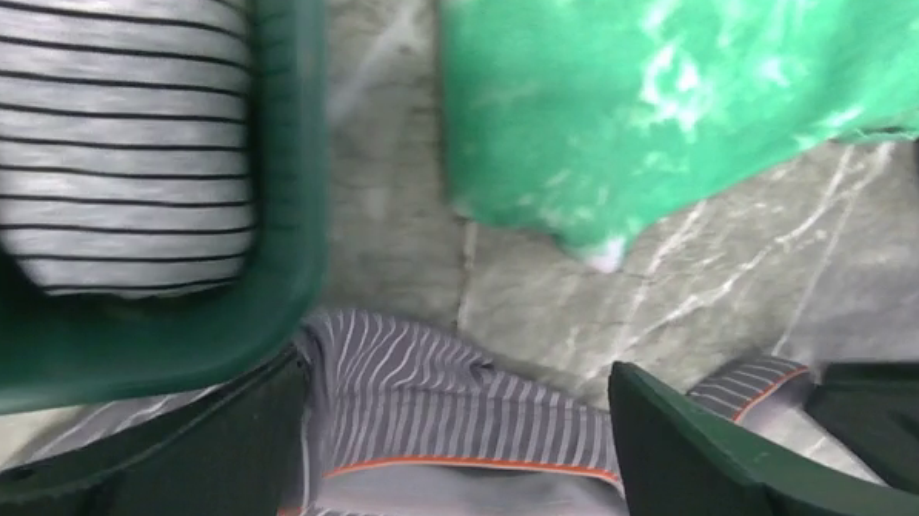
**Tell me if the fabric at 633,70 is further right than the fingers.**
yes

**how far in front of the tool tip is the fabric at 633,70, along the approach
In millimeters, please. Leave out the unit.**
103

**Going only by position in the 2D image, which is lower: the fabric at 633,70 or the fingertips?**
the fingertips

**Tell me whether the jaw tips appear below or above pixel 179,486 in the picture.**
above

